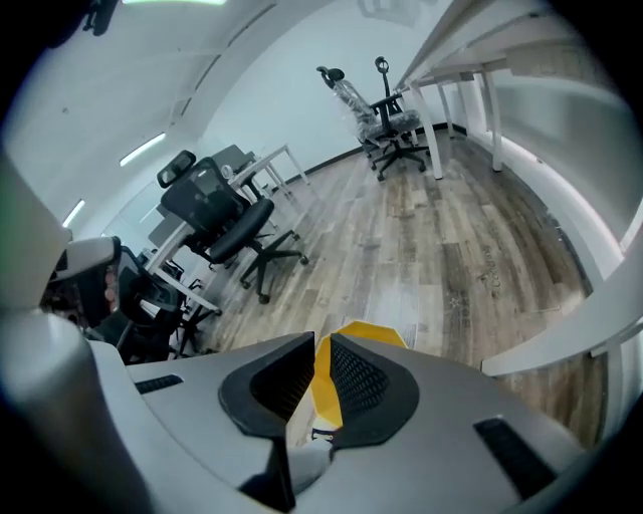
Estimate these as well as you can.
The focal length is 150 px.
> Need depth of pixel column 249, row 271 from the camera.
Its depth is about 1.178 meters.
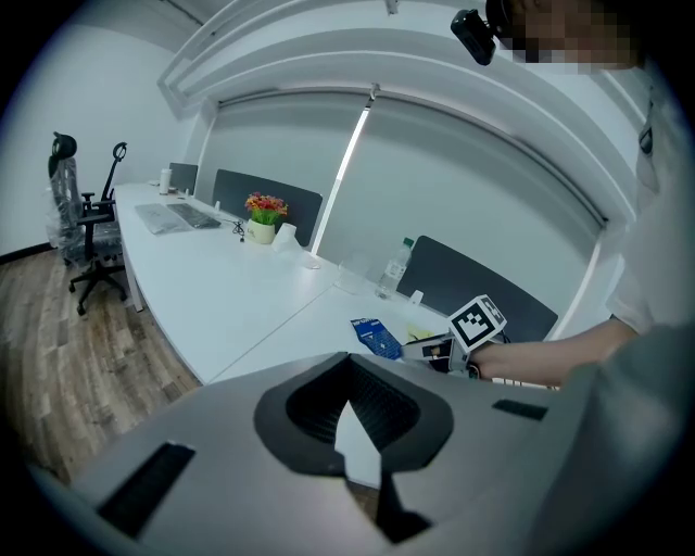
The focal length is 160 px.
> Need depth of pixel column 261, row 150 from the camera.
Its depth is about 1.001 meters.
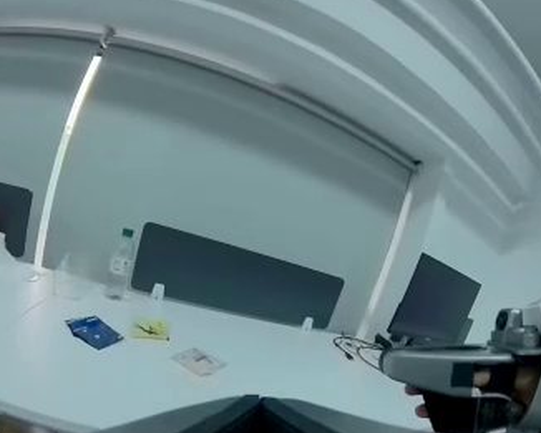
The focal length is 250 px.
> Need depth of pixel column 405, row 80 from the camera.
Its depth is about 1.086 meters.
